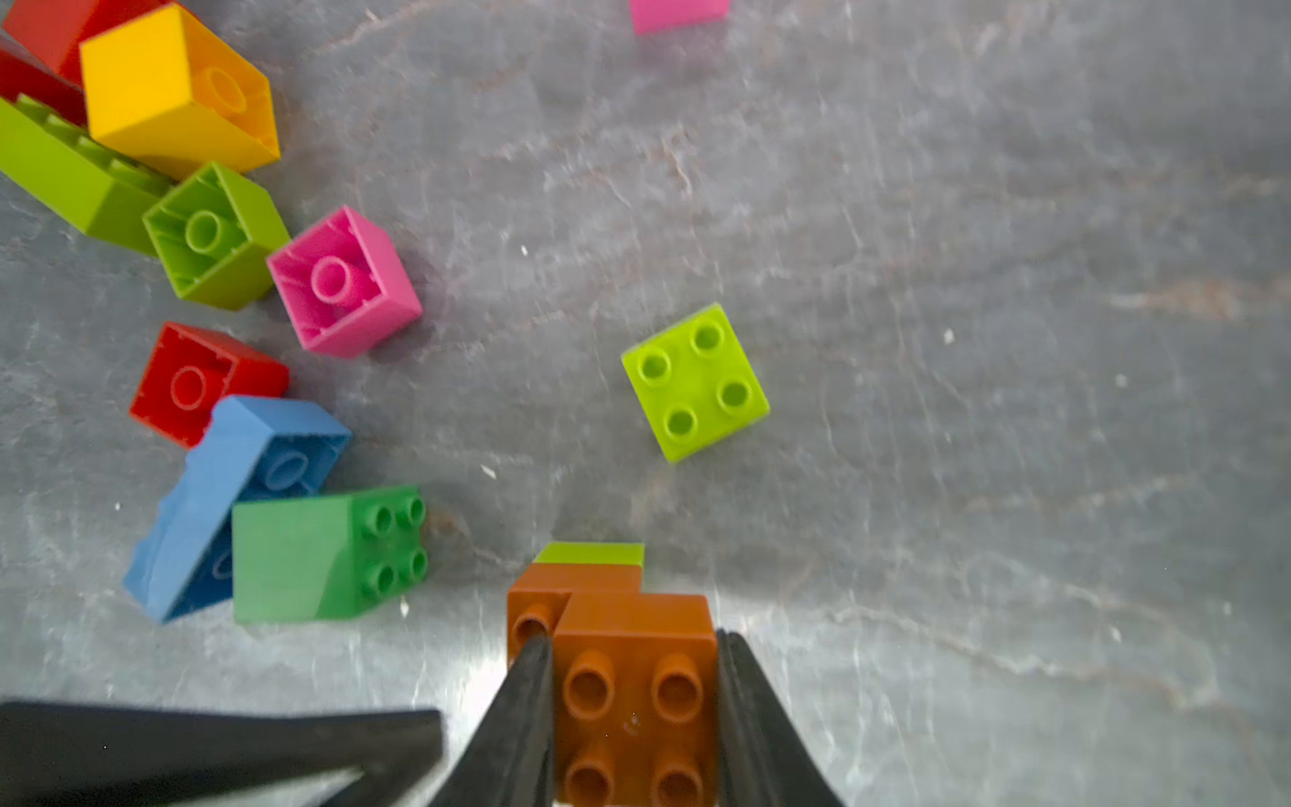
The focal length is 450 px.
The z-distance from the camera to the square orange lego brick at pixel (633, 698) is 0.084 m.
The breadth of the loose lime brick at pixel (694, 380) is about 0.032 m.
The loose lime brick at pixel (694, 380) has a depth from the camera of 0.126 m.
